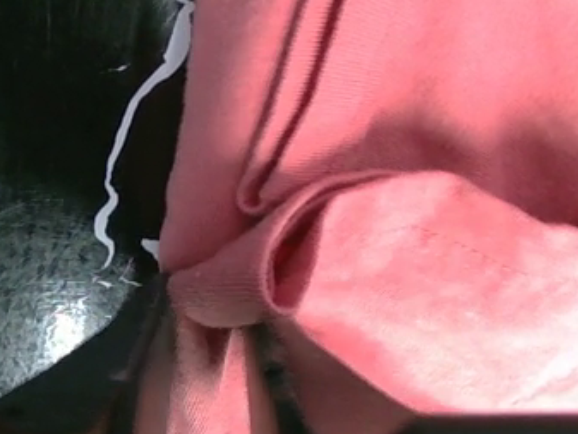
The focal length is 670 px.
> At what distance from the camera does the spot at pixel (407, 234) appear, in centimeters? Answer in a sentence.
Relative to the camera, the spot at pixel (407, 234) sits at a depth of 14.8 centimeters.
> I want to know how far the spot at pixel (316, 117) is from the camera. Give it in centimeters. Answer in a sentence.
Measured from the camera, the spot at pixel (316, 117) is 12.5 centimeters away.
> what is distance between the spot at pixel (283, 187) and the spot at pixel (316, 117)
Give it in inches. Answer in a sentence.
distance from the spot at pixel (283, 187) to the spot at pixel (316, 117) is roughly 0.6 inches
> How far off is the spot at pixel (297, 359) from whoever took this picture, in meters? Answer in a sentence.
The spot at pixel (297, 359) is at a depth of 0.095 meters.
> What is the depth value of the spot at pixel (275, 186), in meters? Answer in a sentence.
From where the picture was taken, the spot at pixel (275, 186) is about 0.130 meters away.
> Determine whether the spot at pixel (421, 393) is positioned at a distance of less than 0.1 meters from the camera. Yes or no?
no
